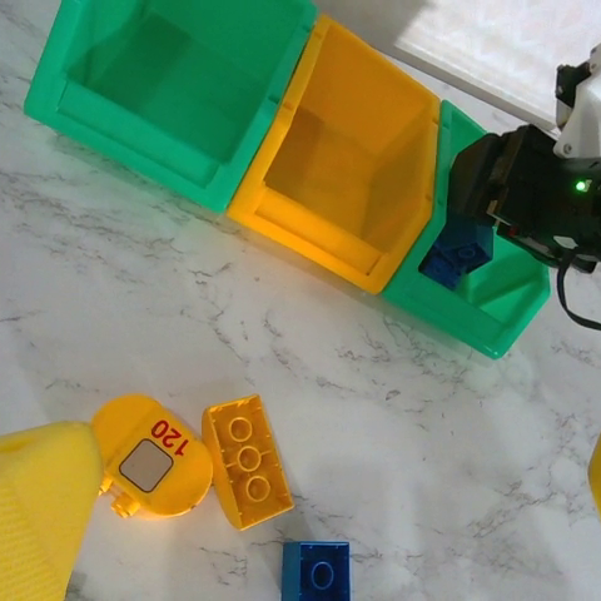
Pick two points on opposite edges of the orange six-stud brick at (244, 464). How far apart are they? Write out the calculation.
Real size ≈ 6.5 cm
Opposite edges: (225, 402), (262, 521)
Size in pixels = √((262 − 225)² + (521 − 402)²) = 125 px
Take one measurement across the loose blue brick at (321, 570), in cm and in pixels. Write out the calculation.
Real size ≈ 3.6 cm
Opposite edges: (282, 570), (349, 570)
Size in pixels = 349 − 282 = 67 px
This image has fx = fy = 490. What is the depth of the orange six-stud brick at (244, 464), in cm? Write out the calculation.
Depth = focal length × real size / size in pixels = 490 × 6.5 / 125 = 25.5 cm
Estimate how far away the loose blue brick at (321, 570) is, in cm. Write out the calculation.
Depth = focal length × real size / size in pixels = 490 × 3.6 / 67 = 26.3 cm
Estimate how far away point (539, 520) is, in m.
0.383
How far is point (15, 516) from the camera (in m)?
0.073
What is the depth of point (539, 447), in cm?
41.8
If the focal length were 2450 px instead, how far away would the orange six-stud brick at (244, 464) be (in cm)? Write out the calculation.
Depth = focal length × real size / size in pixels = 2450 × 6.5 / 125 = 127.4 cm
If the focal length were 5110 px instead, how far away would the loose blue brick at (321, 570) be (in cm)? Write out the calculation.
Depth = focal length × real size / size in pixels = 5110 × 3.6 / 67 = 274.6 cm
